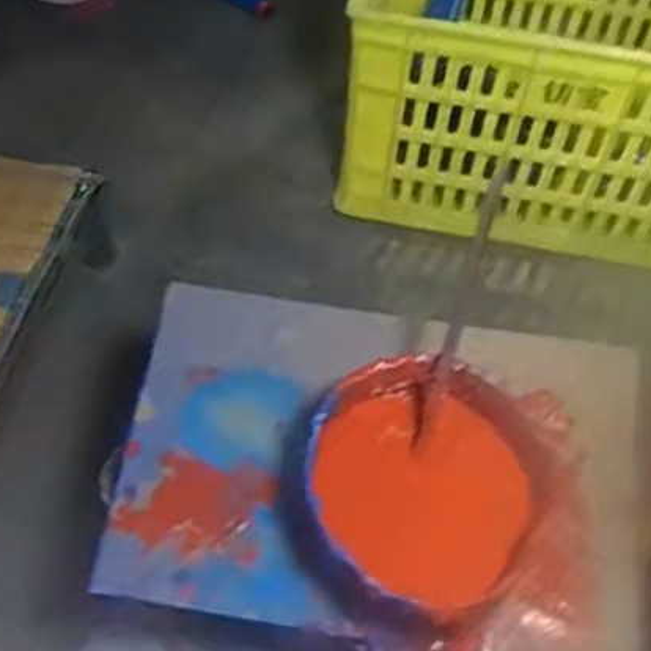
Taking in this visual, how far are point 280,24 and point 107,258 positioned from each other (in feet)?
1.865

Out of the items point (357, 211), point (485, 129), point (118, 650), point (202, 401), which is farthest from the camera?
point (357, 211)

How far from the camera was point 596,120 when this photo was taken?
1.000m

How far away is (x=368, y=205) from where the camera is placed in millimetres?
1153

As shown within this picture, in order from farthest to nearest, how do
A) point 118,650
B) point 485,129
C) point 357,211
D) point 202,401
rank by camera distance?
point 357,211, point 485,129, point 118,650, point 202,401

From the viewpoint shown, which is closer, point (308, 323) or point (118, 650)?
point (308, 323)

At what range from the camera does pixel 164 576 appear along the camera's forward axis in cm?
64.6

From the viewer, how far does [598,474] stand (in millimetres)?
703

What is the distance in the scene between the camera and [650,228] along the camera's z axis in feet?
3.662

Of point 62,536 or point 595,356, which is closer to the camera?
point 595,356

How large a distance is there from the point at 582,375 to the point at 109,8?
3.217ft

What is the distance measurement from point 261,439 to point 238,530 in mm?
71

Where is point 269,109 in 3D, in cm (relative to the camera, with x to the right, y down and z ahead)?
(-8.4, -32.5, 138.7)

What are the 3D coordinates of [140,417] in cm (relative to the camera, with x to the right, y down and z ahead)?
(-14.0, 7.0, 70.2)

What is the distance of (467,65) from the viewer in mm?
970

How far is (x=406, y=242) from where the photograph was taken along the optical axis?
46.25 inches

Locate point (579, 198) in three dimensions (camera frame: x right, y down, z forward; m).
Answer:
(0.301, -0.151, 1.100)

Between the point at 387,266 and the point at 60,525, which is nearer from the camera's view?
the point at 60,525

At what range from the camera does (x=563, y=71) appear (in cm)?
95.7

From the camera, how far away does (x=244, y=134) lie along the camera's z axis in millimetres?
1381

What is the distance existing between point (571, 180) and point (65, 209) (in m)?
0.574

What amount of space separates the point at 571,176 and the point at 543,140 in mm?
63

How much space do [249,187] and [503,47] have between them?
0.385 m
